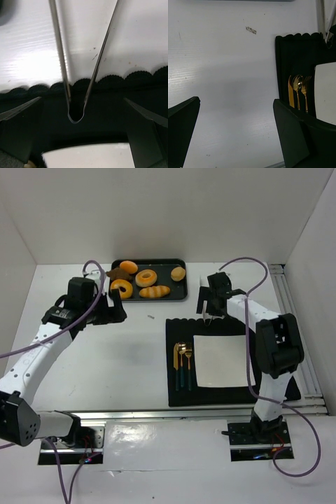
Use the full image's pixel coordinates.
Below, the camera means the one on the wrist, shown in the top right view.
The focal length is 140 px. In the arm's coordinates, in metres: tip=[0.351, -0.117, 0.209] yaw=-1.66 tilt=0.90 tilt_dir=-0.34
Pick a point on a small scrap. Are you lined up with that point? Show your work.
Small scrap: at (251, 30)
Spot straight below the gripper: (215, 90)
Offset right in the image ≈ 0.090 m
Offset up in the image ≈ 0.155 m
Image right, in the arm's axes = (cos(yaw), sin(yaw)) = (cos(-1.66), sin(-1.66)) = (-0.089, -0.996)
Image up, in the arm's axes = (-sin(yaw), cos(yaw)) = (0.996, -0.089)
Move = offset right × image right + offset up × image up = 0.090 × (-0.089, -0.996) + 0.155 × (0.996, -0.089) = (0.146, -0.103) m
New position = tip + move = (0.351, -0.117) + (0.146, -0.103) = (0.497, -0.220) m
Length of the move = √(0.146² + (-0.103)²) = 0.179 m
Lined up (within 0.02 m)? 0.179 ≥ 0.02, so no
